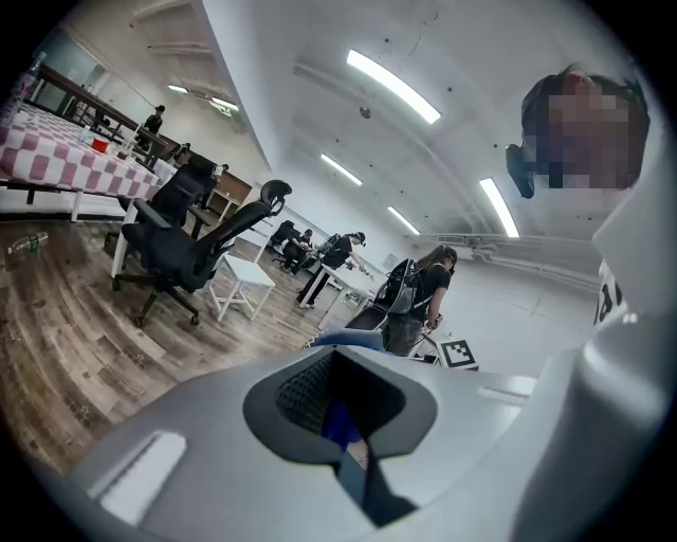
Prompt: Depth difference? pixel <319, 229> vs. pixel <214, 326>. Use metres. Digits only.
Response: 4.12

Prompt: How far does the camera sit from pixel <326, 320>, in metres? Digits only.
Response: 2.13

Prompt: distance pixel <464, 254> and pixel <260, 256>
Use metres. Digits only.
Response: 5.21

